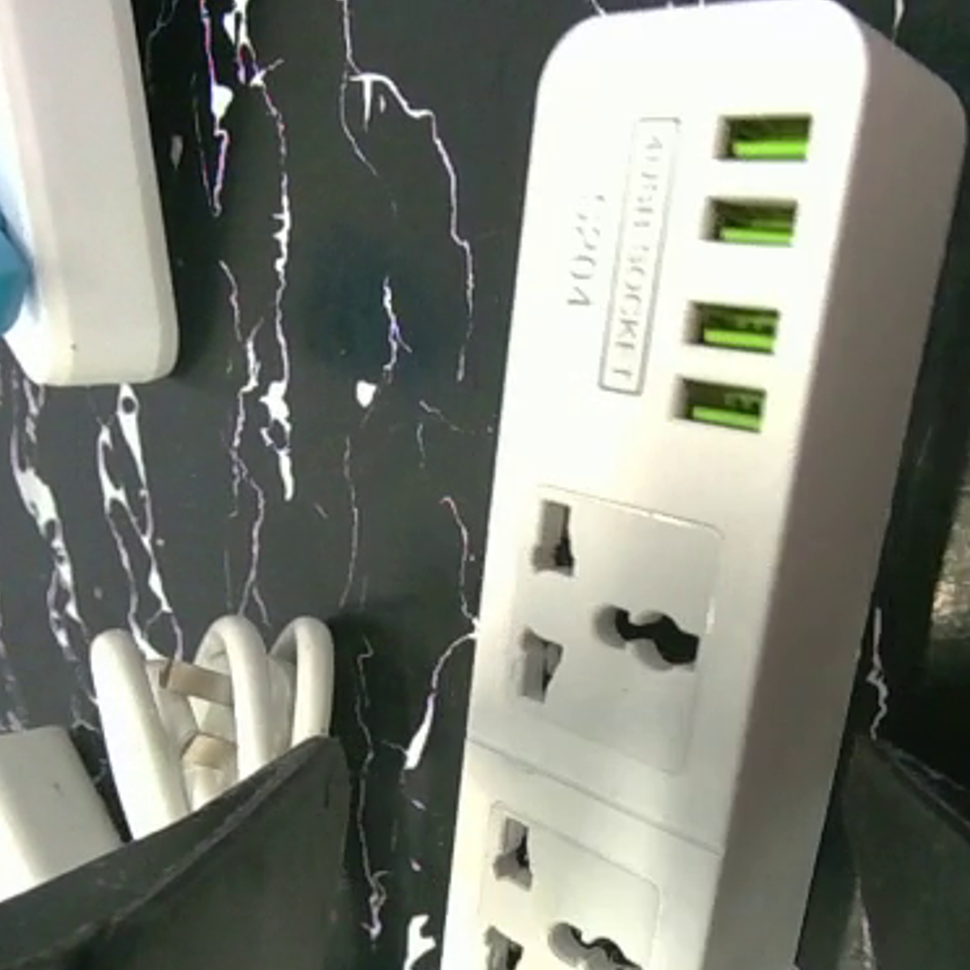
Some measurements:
To group a napkin with the white power strip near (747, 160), which side of the photo, right or left, should it be placed on?
Right.
Does the white power strip lie within pixel columns 0 to width / 2?
No.
